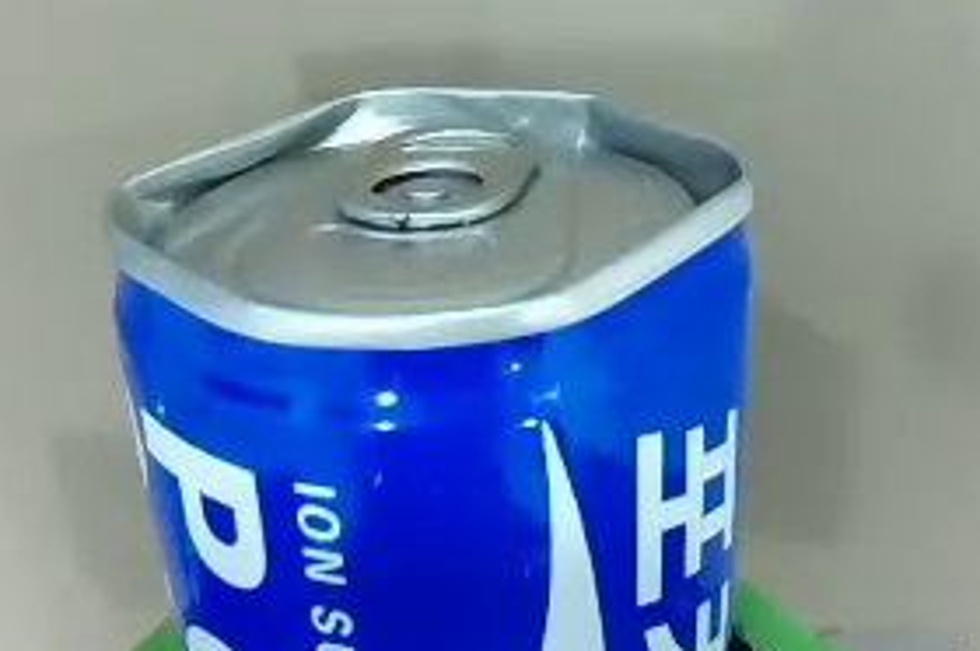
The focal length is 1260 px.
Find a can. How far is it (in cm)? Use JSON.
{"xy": [435, 323], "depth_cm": 7.8}
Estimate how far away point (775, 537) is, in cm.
15.1
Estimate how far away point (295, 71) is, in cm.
13.9
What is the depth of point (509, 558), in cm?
8.2
